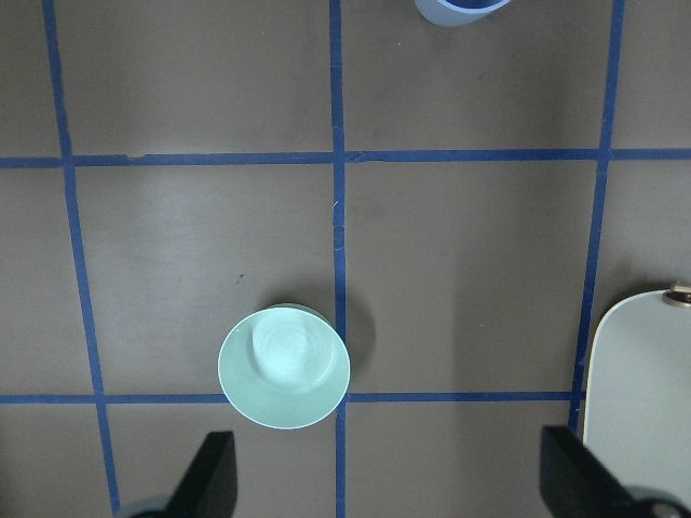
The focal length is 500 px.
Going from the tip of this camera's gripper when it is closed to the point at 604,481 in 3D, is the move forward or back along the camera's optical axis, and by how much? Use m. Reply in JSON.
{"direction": "back", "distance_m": 0.047}

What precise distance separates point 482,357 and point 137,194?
1.193 ft

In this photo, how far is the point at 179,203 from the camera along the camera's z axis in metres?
0.463

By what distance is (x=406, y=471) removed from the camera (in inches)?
20.84

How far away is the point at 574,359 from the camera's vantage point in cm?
49.8

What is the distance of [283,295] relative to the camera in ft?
1.587

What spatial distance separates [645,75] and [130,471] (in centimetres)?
63.0

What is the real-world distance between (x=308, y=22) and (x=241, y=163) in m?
0.133

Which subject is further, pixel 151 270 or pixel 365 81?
pixel 151 270

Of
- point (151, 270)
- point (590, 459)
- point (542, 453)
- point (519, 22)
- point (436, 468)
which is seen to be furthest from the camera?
point (436, 468)

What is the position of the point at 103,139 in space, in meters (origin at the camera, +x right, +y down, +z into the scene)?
(-0.219, -0.107, 0.449)

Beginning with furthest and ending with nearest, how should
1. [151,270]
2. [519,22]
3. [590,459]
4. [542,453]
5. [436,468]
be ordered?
[436,468] → [151,270] → [519,22] → [542,453] → [590,459]

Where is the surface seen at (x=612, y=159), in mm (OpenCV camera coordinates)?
(238, -90, 450)

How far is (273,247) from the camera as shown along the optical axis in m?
0.472

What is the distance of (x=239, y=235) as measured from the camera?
1.541 feet

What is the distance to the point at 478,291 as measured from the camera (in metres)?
0.481

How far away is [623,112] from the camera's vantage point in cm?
44.0

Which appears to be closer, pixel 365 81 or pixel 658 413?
pixel 365 81

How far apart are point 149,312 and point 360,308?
0.672ft

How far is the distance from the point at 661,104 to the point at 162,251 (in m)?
0.469

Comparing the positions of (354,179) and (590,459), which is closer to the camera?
(590,459)

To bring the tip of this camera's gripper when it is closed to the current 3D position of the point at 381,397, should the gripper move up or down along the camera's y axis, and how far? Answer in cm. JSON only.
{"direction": "down", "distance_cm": 8.3}

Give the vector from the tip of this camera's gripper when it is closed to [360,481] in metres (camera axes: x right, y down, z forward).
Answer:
(0.001, 0.179, 0.372)

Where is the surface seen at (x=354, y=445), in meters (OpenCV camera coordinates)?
(0.007, 0.194, 0.522)

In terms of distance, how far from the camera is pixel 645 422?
50.6 centimetres

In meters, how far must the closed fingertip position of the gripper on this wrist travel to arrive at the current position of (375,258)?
0.320

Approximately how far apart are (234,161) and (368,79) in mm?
139
